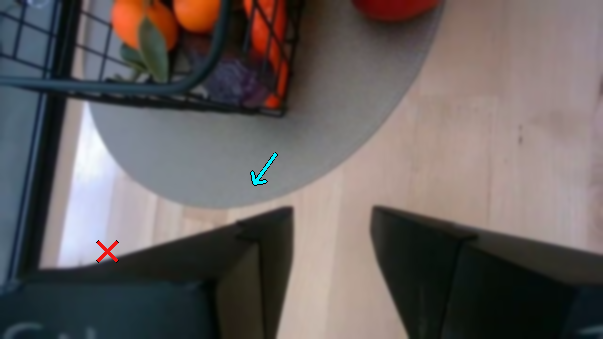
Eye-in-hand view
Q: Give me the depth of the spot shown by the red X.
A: 28.6 centimeters
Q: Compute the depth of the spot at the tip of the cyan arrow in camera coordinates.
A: 24.7 centimeters
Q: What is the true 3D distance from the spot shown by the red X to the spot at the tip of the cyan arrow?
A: 16.5 centimeters
